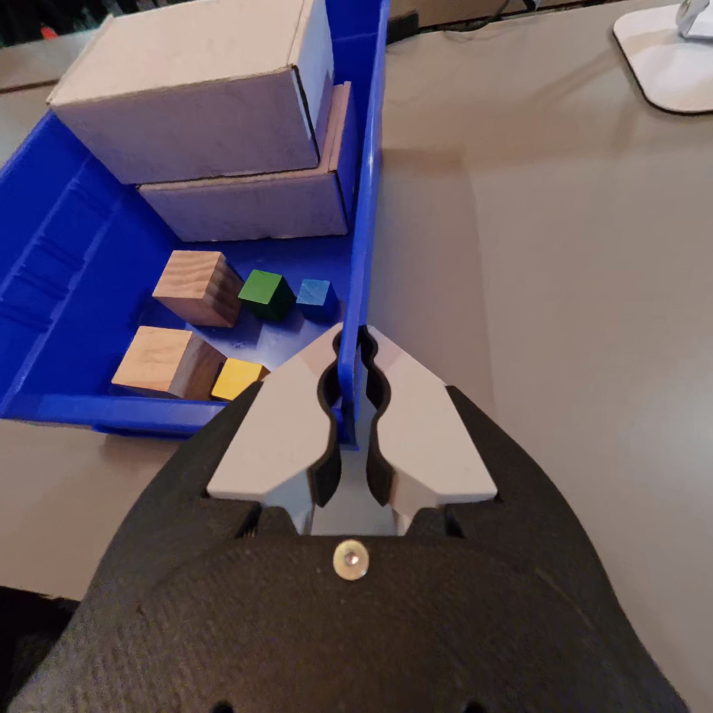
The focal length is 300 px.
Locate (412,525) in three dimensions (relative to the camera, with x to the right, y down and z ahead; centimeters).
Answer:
(1.1, 3.4, 6.0)

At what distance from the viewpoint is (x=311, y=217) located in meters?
0.231

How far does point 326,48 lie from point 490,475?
0.927 ft

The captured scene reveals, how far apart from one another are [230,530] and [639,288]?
260mm

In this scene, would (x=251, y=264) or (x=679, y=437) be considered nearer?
(x=679, y=437)

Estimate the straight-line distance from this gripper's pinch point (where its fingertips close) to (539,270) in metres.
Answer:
0.148

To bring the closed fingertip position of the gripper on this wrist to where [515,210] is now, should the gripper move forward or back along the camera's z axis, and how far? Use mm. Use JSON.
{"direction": "forward", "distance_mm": 81}

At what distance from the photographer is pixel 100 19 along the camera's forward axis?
1.535 m

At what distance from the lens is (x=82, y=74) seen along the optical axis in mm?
188

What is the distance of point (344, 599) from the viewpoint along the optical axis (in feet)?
0.150

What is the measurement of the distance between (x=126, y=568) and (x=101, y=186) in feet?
0.905

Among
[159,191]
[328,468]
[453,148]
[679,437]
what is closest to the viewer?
[328,468]

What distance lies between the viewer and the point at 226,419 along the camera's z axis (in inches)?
3.26

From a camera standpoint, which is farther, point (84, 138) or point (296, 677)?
point (84, 138)

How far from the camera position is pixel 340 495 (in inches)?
6.76

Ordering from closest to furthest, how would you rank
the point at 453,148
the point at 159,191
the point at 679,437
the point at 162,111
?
the point at 679,437 → the point at 162,111 → the point at 159,191 → the point at 453,148

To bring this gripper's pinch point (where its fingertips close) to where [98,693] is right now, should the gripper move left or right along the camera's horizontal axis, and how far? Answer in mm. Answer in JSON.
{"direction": "left", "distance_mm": 32}

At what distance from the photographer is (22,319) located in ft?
0.588

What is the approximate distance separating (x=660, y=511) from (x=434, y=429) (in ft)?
0.509

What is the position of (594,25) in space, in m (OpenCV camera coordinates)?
(0.250, -0.348, 0.314)

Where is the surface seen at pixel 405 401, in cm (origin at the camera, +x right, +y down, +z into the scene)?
(1.5, 1.4, 9.2)

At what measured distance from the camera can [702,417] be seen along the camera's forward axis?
16.0cm

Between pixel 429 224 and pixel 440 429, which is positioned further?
pixel 429 224

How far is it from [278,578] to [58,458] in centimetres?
25.3

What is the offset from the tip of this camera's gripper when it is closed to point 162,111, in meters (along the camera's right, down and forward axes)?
(-0.115, -0.132, 0.025)

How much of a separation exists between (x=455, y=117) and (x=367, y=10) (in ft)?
0.383

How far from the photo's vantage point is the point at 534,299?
0.202m
